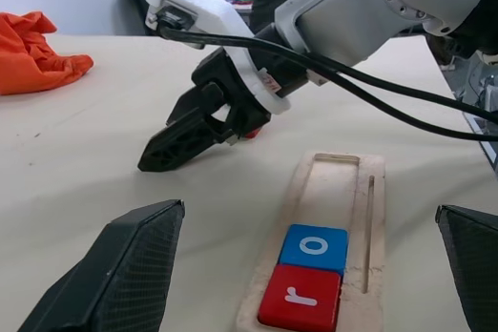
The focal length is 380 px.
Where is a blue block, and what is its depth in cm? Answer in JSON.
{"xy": [319, 247], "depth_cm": 18.8}
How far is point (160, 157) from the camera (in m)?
0.27
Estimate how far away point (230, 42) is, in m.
0.22
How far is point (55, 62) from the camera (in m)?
0.48
